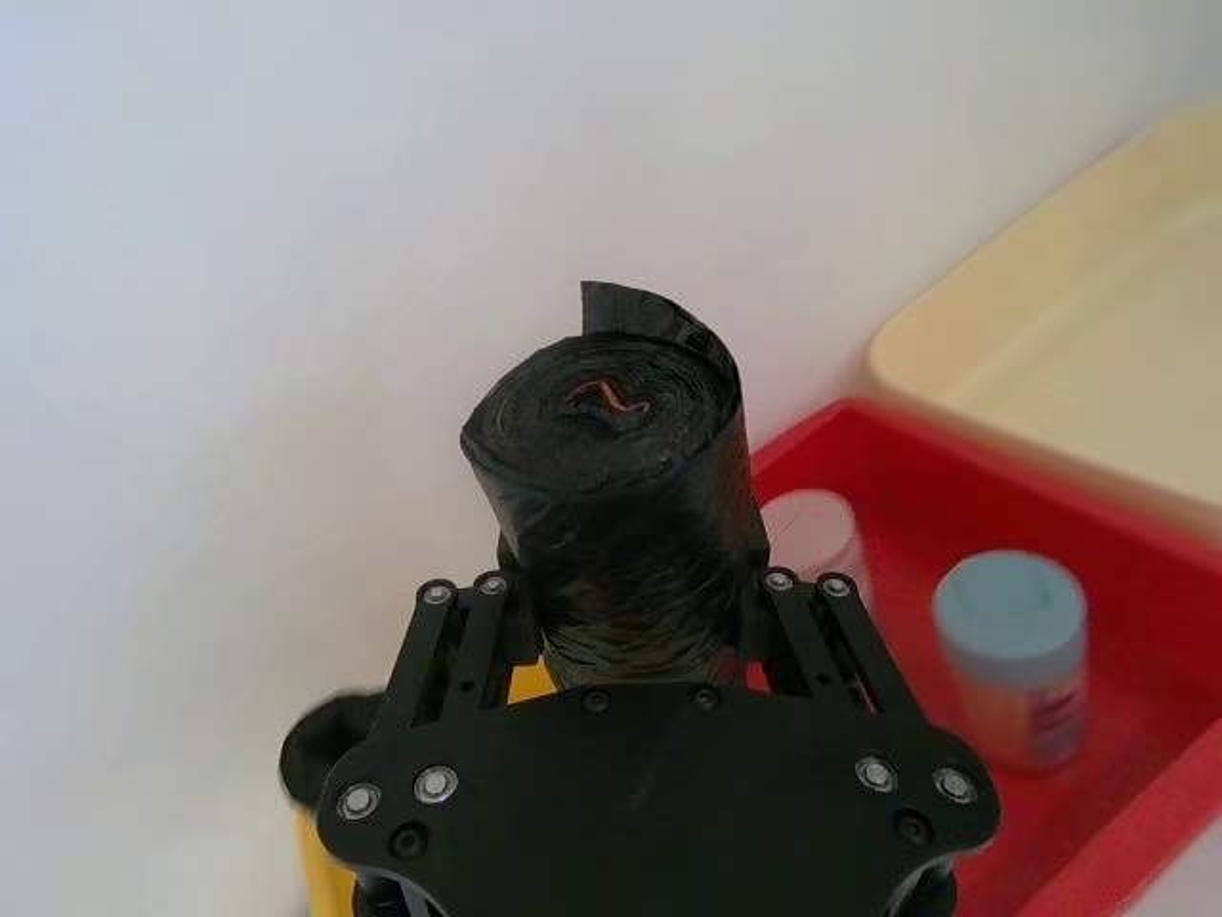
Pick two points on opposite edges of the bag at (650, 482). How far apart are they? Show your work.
Physical span ~ 5.1 cm
Edge pixels: (494, 508), (748, 466)
Span in pixels = sqrt((748 - 494)**2 + (508 - 466)**2) = 257 px
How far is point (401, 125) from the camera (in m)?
0.29
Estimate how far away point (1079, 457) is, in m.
0.32
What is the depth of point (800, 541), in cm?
33.3
